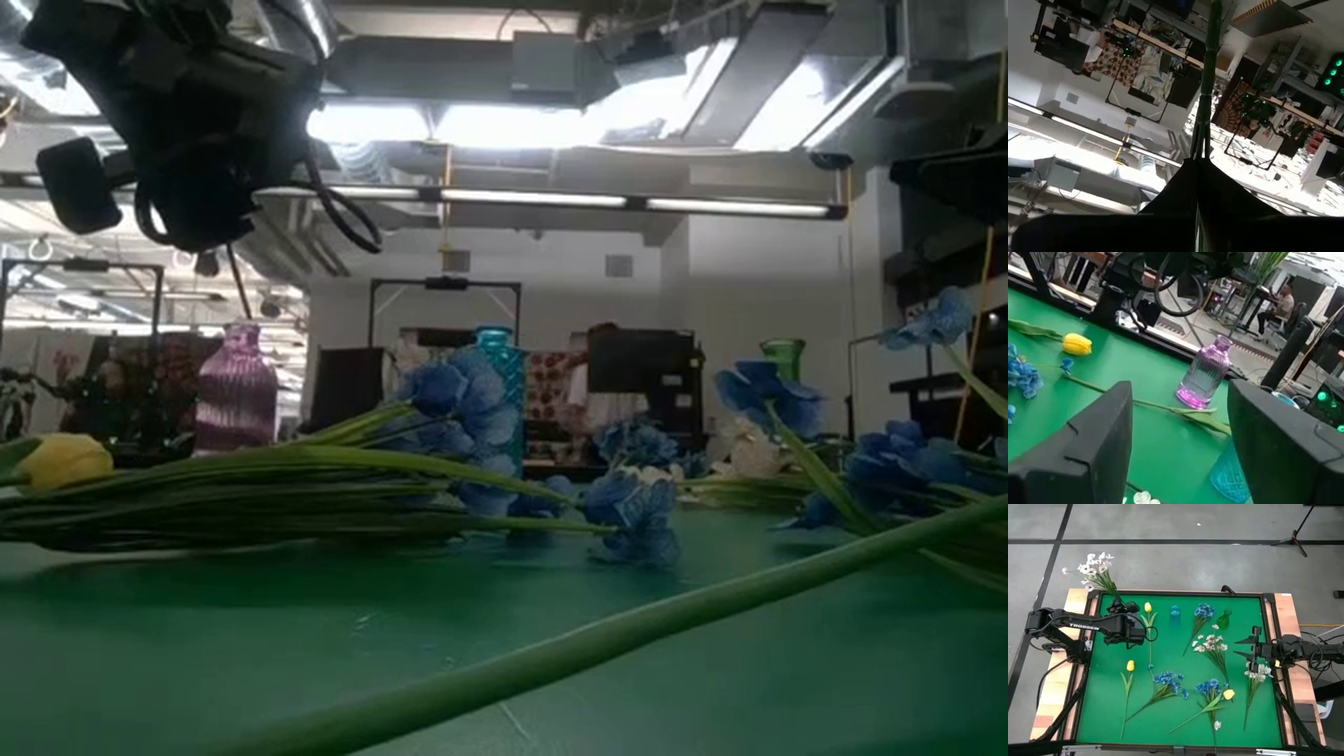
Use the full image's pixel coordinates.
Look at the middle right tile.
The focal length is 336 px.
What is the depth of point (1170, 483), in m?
0.38
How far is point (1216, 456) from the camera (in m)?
0.47
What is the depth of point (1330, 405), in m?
3.38
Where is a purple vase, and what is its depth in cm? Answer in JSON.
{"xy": [1206, 374], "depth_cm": 56.3}
